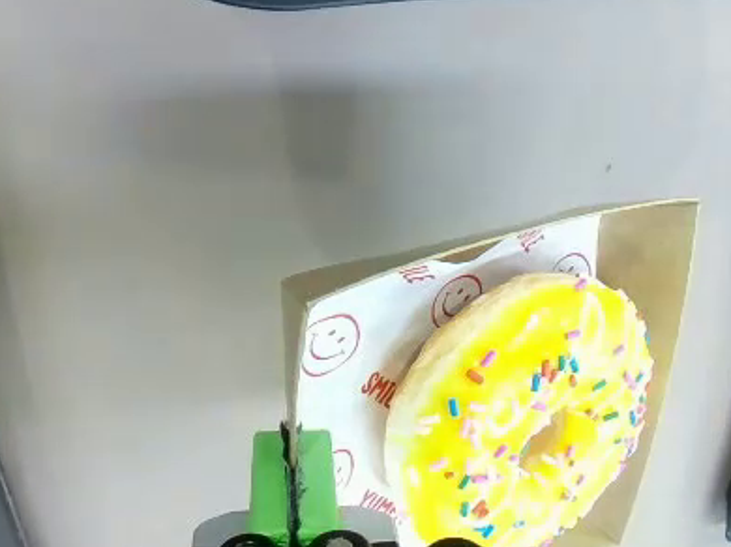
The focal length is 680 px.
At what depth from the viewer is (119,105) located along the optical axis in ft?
0.91

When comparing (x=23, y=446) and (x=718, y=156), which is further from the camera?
(x=718, y=156)

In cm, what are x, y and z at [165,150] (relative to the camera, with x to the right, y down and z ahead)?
(-8.8, -5.5, 29.1)

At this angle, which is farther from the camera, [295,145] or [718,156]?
[718,156]

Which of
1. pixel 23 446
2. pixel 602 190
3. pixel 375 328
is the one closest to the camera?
pixel 375 328

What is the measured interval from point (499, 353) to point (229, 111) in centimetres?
18.3

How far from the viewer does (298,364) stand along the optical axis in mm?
155

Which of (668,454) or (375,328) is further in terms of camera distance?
(668,454)

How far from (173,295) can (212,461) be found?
9.8cm

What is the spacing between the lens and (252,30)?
28.5cm

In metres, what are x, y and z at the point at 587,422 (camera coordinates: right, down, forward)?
(0.066, 0.044, 0.192)

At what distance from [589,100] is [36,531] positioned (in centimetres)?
38.6

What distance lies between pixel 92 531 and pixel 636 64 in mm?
398

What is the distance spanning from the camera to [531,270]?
0.18m

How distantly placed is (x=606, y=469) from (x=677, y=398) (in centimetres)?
27.5

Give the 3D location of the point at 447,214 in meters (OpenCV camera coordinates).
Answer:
(0.041, -0.030, 0.340)

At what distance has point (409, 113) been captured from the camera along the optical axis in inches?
12.49

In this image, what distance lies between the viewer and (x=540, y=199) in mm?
352

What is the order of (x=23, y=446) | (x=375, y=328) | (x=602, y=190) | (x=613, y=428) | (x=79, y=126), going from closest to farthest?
(x=375, y=328) < (x=613, y=428) < (x=79, y=126) < (x=23, y=446) < (x=602, y=190)

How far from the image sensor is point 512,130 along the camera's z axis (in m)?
0.34

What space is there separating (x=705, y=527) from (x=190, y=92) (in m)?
0.52

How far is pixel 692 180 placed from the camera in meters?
0.38

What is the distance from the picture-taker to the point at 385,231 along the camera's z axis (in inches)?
13.12
